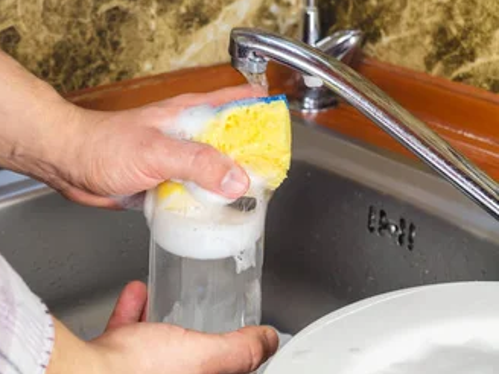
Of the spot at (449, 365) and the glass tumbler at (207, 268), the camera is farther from the glass tumbler at (207, 268).
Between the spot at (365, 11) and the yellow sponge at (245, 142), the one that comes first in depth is the yellow sponge at (245, 142).
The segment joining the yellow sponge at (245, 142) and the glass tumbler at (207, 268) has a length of 10 centimeters.
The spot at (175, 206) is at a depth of 91 centimeters.
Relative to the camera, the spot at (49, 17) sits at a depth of 113 centimeters.
